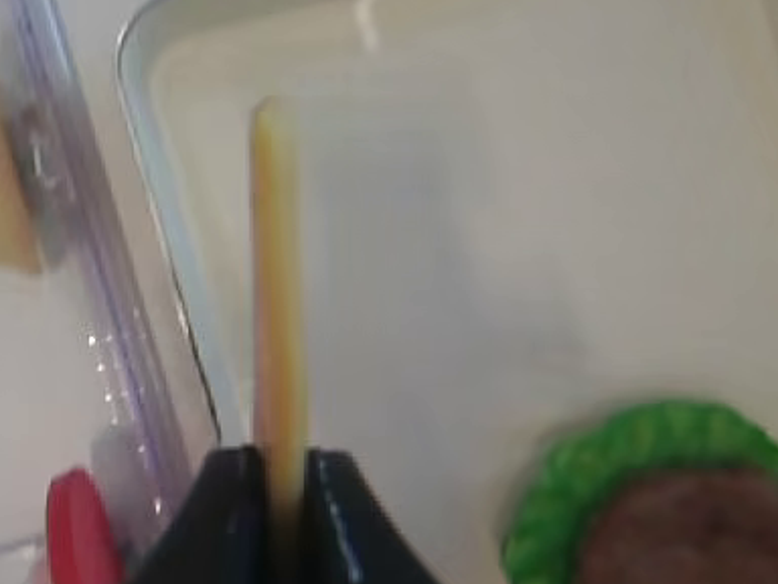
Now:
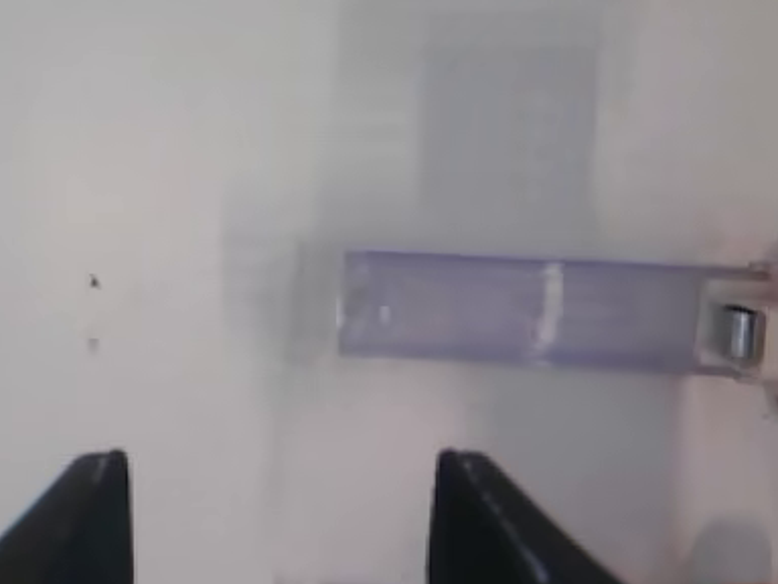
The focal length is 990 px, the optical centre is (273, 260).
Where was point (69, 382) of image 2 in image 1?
out of view
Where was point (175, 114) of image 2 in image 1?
out of view
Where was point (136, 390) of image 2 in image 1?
out of view
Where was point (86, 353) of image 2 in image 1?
out of view
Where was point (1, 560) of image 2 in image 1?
on the gripper
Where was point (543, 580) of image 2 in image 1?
on the gripper
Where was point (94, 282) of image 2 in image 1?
out of view
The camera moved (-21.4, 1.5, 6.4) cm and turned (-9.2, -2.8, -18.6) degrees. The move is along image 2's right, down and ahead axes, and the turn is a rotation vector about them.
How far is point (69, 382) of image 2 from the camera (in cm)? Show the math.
Match in image 1: out of view, so can't triangulate
Depth ~ 31.9 cm
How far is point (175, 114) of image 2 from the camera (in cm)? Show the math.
Match in image 1: out of view, so can't triangulate
Depth ~ 30.5 cm
